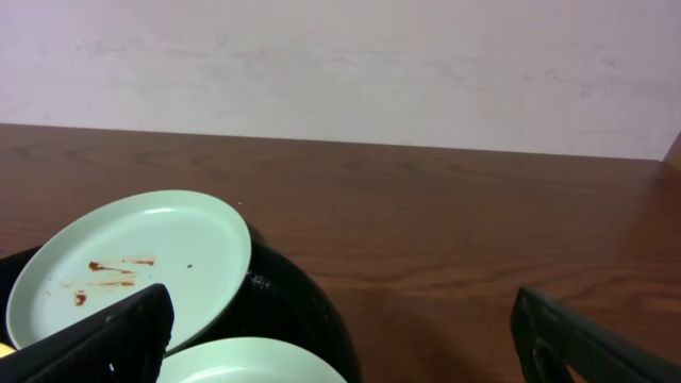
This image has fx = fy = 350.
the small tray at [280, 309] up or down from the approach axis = down
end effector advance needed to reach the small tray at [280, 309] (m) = 0.15
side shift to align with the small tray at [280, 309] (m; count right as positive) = -0.05
